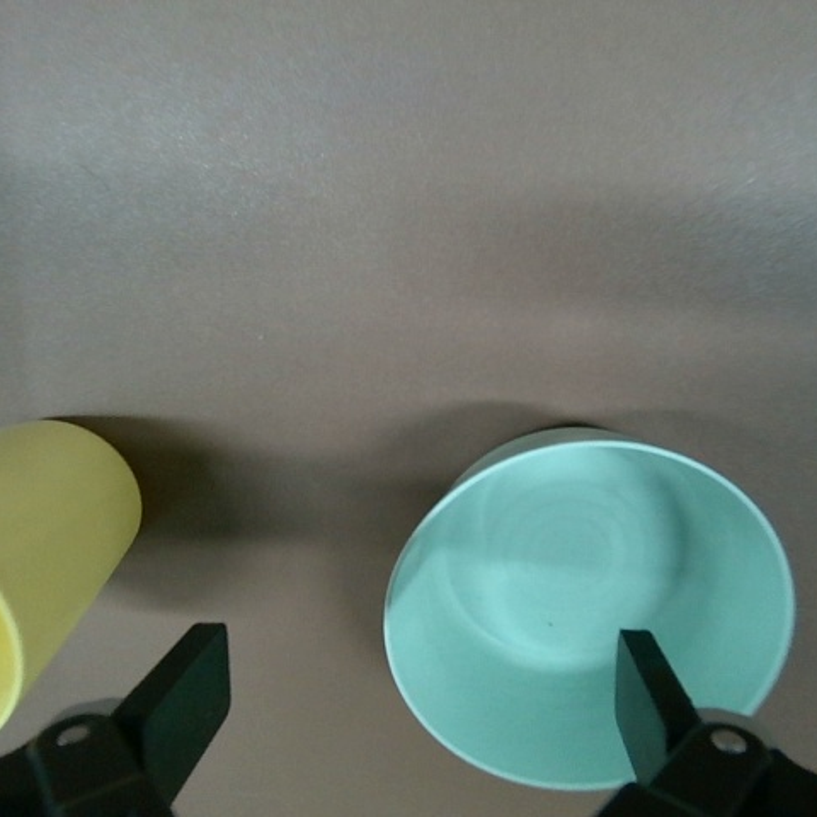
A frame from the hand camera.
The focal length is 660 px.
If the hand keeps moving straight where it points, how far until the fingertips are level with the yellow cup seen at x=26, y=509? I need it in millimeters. about 14 millimetres
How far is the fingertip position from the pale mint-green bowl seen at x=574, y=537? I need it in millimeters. about 86 millimetres
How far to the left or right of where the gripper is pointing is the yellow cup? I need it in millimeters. left: 107 millimetres
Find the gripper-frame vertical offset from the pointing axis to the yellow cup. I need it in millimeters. up: 36 millimetres
